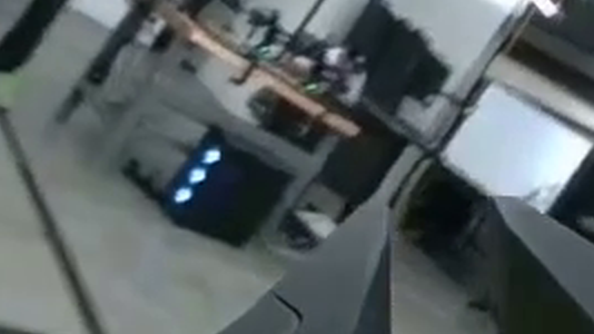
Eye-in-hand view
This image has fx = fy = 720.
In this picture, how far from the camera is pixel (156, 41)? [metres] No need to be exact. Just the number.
4.0
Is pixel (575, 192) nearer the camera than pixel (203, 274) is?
no
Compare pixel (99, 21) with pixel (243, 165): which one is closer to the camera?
pixel (243, 165)
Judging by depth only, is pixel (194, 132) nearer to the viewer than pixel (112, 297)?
no
